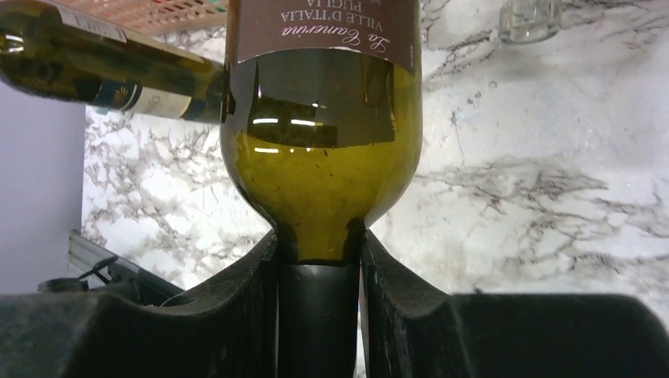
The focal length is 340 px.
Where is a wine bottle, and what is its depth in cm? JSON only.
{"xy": [77, 59], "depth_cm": 26.7}
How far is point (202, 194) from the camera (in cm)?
45.2
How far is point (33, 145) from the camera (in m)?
0.63
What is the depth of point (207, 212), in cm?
44.7
